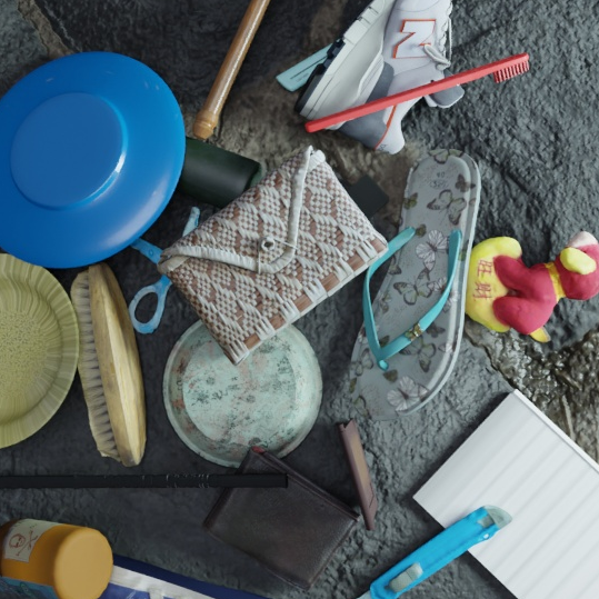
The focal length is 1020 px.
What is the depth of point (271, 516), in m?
0.936
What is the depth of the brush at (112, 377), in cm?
97.2
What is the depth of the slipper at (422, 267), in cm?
95.0
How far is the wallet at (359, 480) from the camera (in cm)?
92.2
